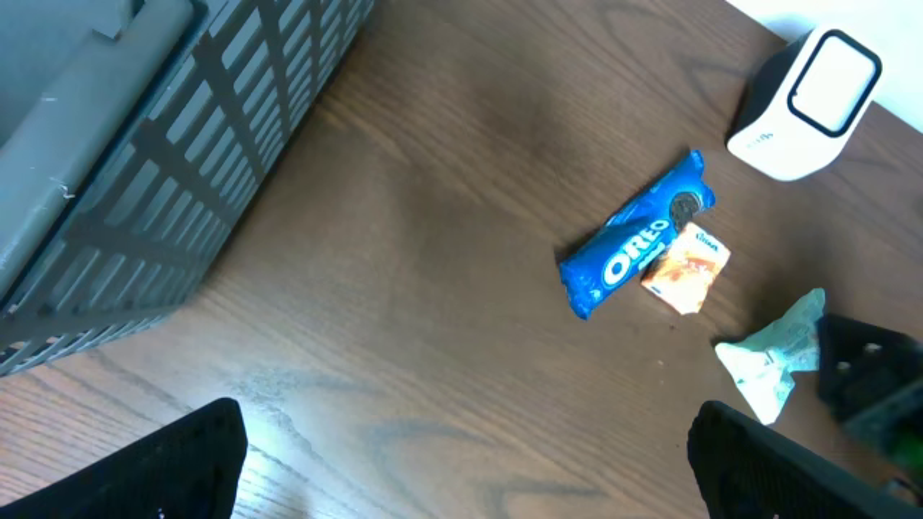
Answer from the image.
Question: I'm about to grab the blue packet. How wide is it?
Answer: 0.054 meters

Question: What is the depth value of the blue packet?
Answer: 0.414 meters

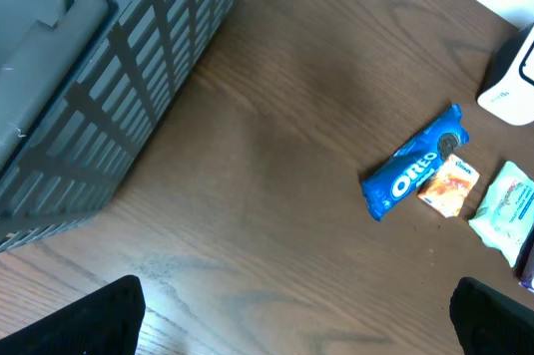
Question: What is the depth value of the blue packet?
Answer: 0.414 meters

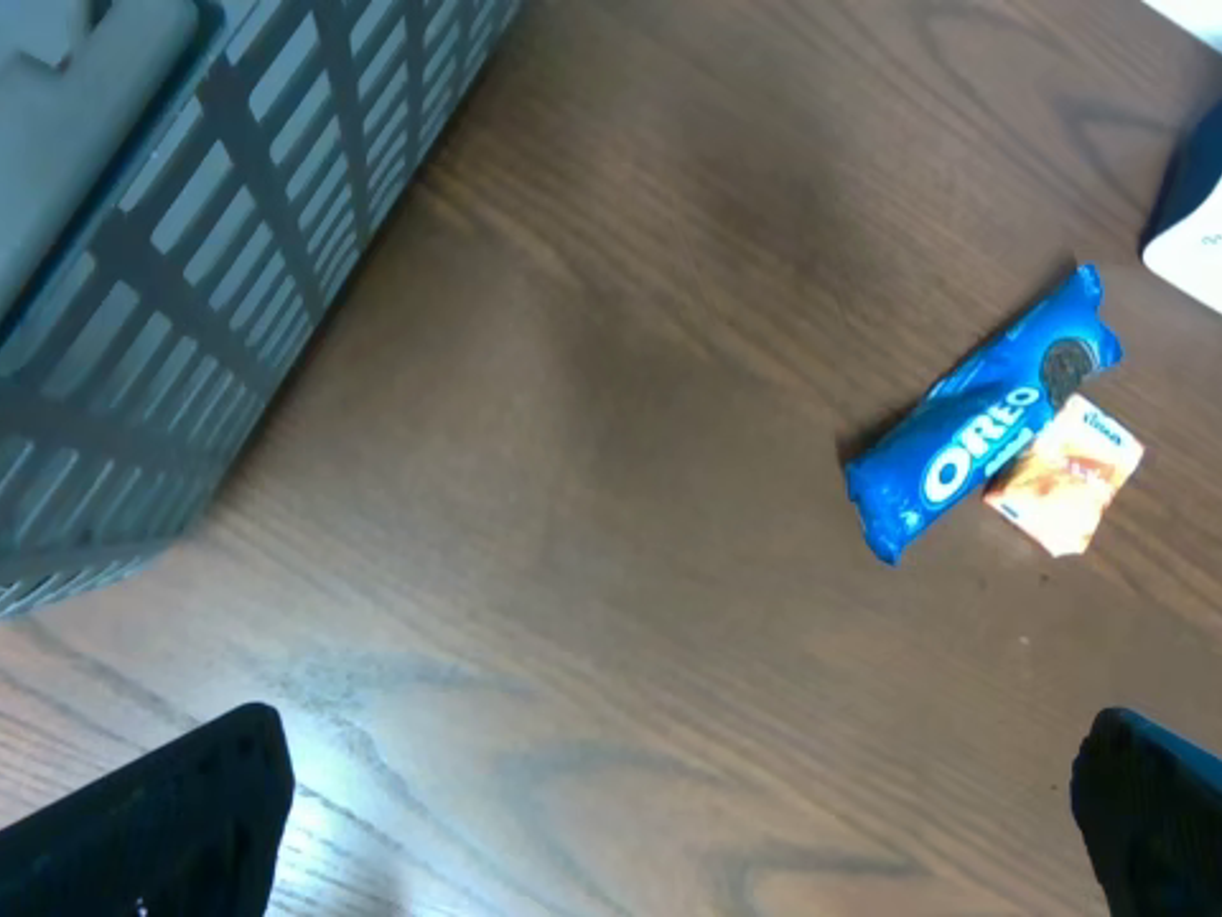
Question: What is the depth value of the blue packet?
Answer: 0.413 meters

